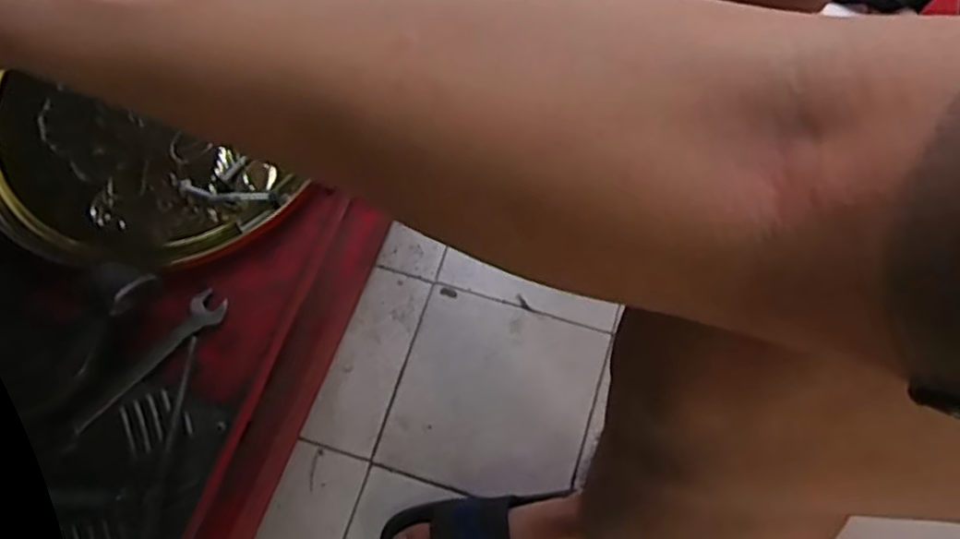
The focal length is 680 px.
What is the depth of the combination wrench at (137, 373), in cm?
39.8
